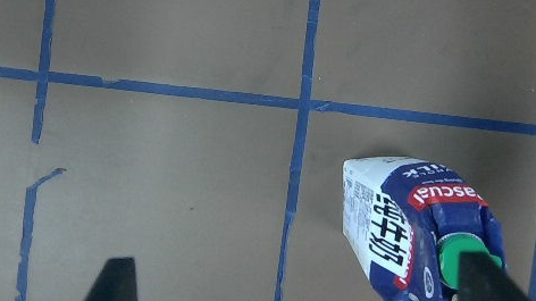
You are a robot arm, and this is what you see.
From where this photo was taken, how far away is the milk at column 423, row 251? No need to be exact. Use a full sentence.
From the lens, the milk at column 423, row 251 is about 320 mm away.
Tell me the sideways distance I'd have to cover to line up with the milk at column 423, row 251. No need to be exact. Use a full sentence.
To line the gripper up with the milk at column 423, row 251, it needs to move 90 mm to the right.
